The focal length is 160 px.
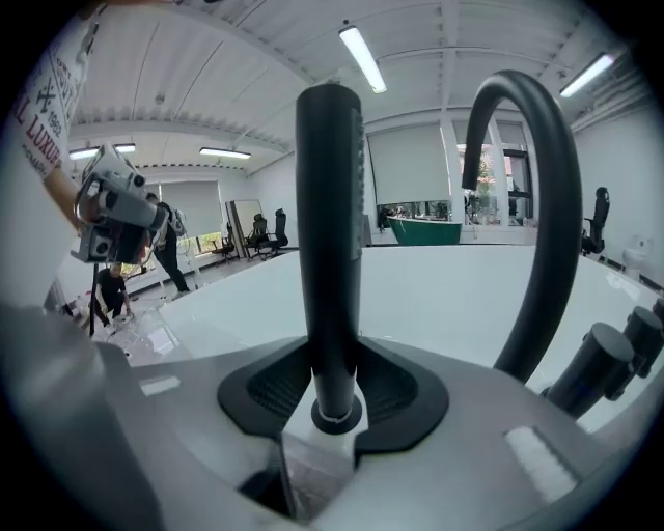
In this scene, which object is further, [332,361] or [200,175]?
[200,175]

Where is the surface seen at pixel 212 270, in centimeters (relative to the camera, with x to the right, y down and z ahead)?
(-330.1, 24.5, 348.5)

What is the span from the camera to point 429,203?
9.283 ft

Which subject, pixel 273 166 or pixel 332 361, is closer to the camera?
pixel 332 361

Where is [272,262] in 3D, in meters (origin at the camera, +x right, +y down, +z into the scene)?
(-0.307, 0.009, 0.713)

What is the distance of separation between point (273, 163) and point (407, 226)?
4.06 m

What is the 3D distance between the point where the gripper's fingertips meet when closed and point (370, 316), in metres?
0.39

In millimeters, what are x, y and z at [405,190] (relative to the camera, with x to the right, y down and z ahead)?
(1427, -1473, 2926)

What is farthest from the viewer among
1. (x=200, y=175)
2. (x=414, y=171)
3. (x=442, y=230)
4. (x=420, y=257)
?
(x=200, y=175)

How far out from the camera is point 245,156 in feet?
9.29

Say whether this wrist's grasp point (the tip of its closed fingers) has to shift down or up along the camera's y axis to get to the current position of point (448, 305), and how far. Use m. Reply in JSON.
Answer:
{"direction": "down", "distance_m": 0.079}

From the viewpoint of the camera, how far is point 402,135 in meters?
2.54

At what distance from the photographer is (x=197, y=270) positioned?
10.470 feet

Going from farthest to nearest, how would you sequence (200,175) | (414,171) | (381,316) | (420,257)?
(200,175) > (414,171) > (420,257) > (381,316)

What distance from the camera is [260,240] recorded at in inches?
144.21

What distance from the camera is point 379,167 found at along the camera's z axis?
298.5 cm

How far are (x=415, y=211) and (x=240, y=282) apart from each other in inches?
133.94

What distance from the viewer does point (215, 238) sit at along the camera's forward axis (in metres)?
3.93

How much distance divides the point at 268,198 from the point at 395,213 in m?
3.70

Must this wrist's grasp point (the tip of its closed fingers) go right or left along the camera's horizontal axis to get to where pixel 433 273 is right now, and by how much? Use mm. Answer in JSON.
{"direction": "right", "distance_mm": 355}

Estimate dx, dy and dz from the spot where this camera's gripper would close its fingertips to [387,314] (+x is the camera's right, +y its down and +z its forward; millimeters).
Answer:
(162, 110, 339)

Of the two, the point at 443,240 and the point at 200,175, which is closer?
the point at 443,240

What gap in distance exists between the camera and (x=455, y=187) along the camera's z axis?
2340 mm

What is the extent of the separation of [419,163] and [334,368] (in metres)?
3.64

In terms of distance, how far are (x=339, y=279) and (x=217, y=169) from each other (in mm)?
5693

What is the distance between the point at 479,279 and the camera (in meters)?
0.42

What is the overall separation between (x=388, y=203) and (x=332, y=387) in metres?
3.54
